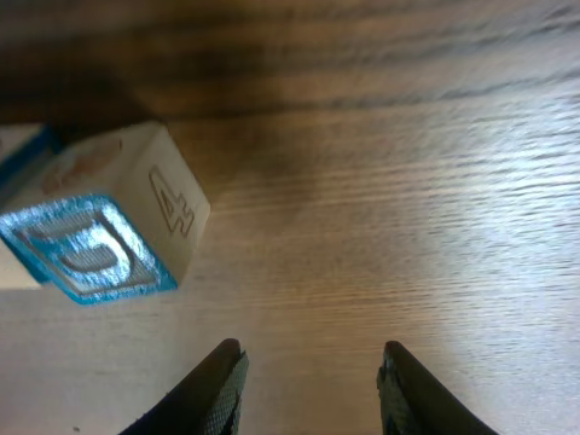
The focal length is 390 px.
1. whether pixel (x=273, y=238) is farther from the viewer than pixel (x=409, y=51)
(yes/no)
Yes.
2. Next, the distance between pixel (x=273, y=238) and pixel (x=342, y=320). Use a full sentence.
Pixel (x=273, y=238) and pixel (x=342, y=320) sit about 5 cm from each other.
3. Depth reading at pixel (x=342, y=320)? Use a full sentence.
Pixel (x=342, y=320) has a depth from the camera of 14 cm.
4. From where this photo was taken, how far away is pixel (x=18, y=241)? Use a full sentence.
The estimated depth of pixel (x=18, y=241) from the camera is 8 cm.
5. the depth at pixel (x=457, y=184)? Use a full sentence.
The camera is separated from pixel (x=457, y=184) by 10 cm.
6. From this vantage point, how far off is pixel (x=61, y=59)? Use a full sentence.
Pixel (x=61, y=59) appears at a camera distance of 9 cm.
